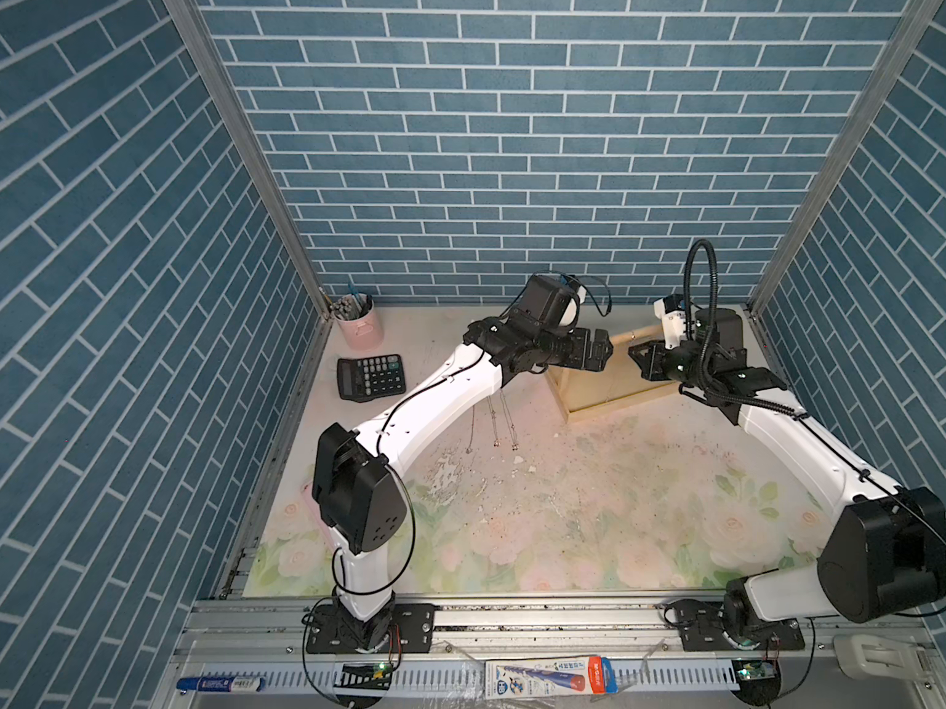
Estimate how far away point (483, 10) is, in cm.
74.6
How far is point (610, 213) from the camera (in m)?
1.046
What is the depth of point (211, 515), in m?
0.825
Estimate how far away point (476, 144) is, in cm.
91.9
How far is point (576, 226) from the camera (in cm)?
107.1
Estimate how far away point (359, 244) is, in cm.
111.9
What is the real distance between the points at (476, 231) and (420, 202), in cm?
14.5
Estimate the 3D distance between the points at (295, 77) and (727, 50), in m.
0.775
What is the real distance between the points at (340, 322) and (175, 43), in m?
0.560
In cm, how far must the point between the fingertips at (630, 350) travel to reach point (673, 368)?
12.6
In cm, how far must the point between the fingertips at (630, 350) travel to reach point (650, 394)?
21.3
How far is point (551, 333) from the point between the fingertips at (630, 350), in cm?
24.2
